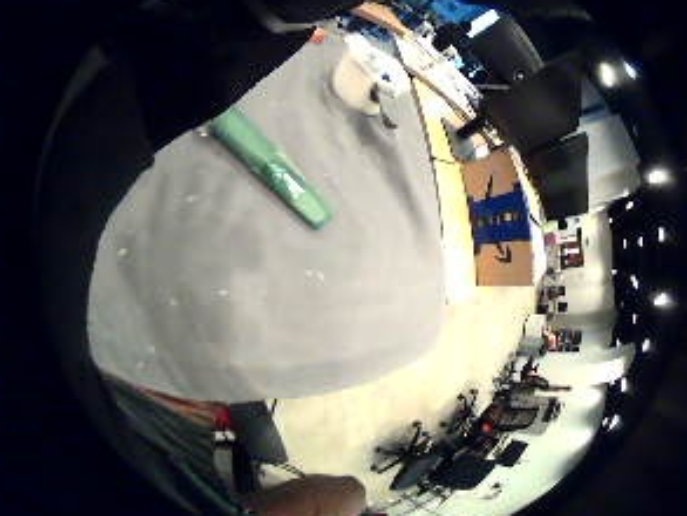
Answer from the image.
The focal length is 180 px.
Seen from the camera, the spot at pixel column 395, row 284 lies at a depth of 26 cm.
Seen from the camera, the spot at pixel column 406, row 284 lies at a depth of 28 cm.
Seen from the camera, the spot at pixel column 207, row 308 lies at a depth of 14 cm.
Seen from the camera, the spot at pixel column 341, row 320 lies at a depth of 22 cm.
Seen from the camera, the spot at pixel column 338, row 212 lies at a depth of 22 cm.
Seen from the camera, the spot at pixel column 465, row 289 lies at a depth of 41 cm.
